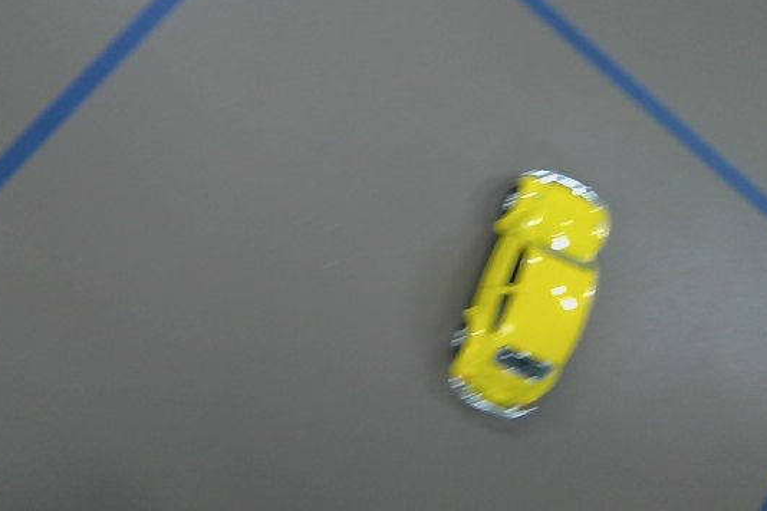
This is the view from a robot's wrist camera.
Q1. Edge to edge, how wide is the car?
A1. 53 mm.

Q2. What's the end-to-end length of the car?
A2. 119 mm.

